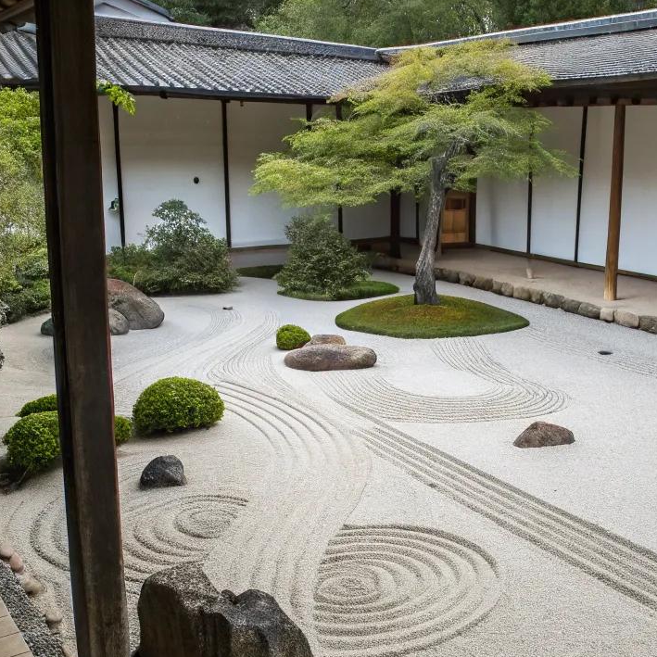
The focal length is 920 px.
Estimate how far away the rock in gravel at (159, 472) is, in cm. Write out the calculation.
Endpoints: (139, 478), (186, 478)
Real size ≈ 34.1 cm
Size in the image = 186 − 139 = 47 px
Depth = focal length × real size ÷ size in the image = 920 × 34.1 ÷ 47 = 667.5 cm
